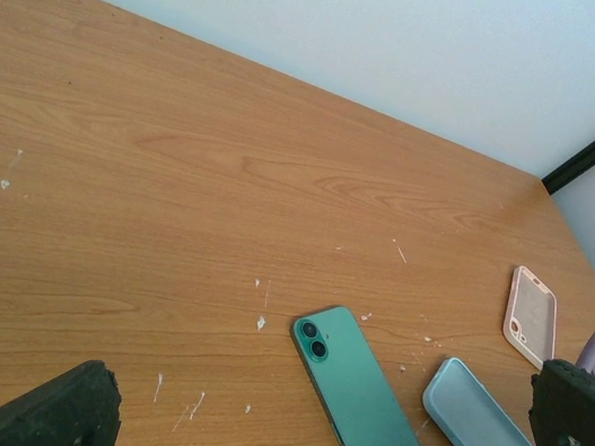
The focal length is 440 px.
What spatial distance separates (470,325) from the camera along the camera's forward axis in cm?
50.7

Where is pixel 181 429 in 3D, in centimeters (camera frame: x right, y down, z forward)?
(-7.7, 13.7, 29.4)

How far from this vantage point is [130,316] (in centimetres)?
32.1

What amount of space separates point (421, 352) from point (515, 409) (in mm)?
131

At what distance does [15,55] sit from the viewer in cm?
40.8

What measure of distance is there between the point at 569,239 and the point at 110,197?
794mm

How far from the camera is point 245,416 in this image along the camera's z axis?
1.050 feet

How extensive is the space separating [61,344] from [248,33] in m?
0.447

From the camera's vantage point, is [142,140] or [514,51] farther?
[514,51]

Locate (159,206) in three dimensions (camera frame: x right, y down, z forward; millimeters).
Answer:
(-119, -15, 390)

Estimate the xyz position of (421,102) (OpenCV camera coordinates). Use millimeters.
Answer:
(203, -197, 712)

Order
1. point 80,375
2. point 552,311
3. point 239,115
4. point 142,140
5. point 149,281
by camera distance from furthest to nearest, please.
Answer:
point 552,311
point 239,115
point 142,140
point 149,281
point 80,375

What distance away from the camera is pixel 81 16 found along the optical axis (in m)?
0.484

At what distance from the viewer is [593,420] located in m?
0.070

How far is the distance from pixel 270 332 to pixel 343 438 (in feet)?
0.331

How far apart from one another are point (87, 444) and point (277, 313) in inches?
11.91

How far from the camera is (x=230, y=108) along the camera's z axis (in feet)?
1.704

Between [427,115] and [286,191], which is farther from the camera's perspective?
[427,115]

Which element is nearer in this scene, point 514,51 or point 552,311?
point 552,311

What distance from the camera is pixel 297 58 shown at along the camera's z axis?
62.1 cm

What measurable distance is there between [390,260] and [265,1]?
35.2cm

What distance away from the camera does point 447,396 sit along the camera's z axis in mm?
421

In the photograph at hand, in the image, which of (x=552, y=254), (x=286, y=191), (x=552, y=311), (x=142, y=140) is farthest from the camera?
(x=552, y=254)
